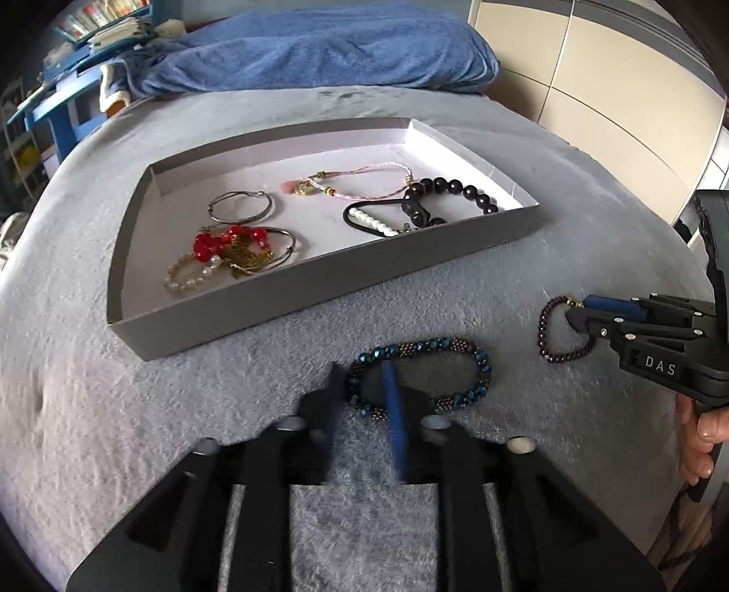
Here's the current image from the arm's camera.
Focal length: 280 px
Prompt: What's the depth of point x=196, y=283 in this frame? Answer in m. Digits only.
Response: 0.138

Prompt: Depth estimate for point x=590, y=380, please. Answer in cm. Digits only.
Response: 13.2

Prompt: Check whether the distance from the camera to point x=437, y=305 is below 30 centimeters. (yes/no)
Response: yes

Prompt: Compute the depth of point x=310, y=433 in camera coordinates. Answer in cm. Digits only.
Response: 7.2

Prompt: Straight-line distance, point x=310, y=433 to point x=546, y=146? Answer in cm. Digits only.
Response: 72.0

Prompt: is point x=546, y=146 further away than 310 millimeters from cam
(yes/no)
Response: yes

